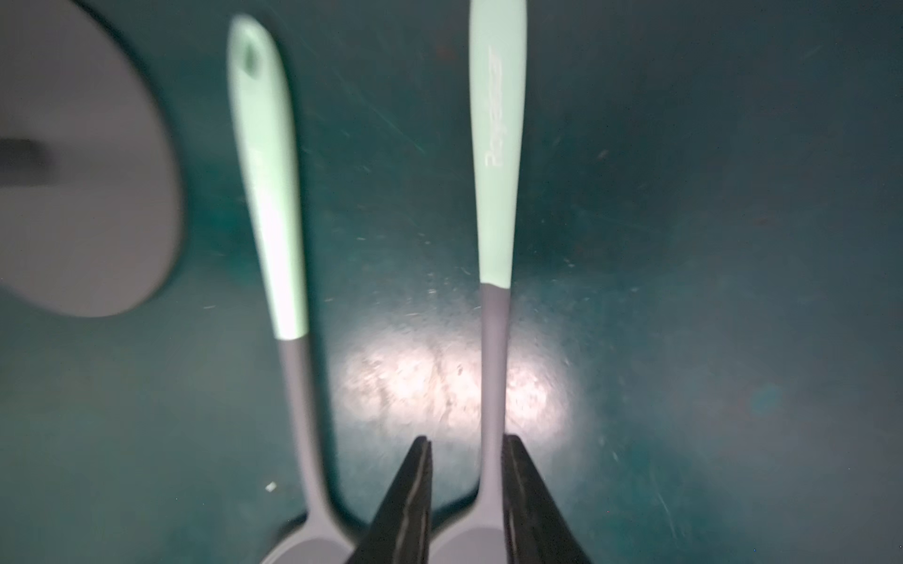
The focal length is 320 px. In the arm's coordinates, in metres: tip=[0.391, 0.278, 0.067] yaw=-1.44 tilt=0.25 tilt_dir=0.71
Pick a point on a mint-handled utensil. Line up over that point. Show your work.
Mint-handled utensil: pixel (318, 543)
Spot straight below the gripper: (478, 370)
Gap right in the picture: about -0.084 m
Gap up in the picture: about -0.100 m
Picture right, in the arm's axes = (cos(yaw), sin(yaw)) = (cos(-1.44), sin(-1.44)) = (0.130, -0.991)
Picture up, in the arm's axes = (-sin(yaw), cos(yaw)) = (0.991, 0.130)
Move = gap right * picture right + gap up * picture up = -0.084 * (0.130, -0.991) + (-0.100) * (0.991, 0.130) = (-0.110, 0.070) m
Goal = tip + move = (0.391, 0.278) + (-0.110, 0.070) = (0.281, 0.348) m
Length of the move = sqrt((-0.110)^2 + 0.070^2) = 0.130 m
Lined up before the move (within 0.02 m)? 0.130 >= 0.02, so no
